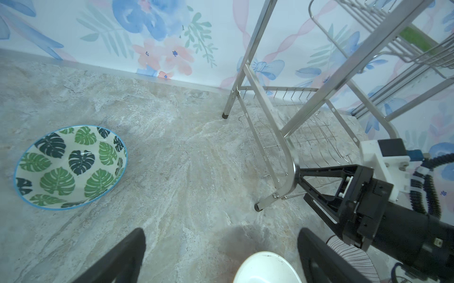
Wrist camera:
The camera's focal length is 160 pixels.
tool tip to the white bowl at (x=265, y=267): 0.222 metres
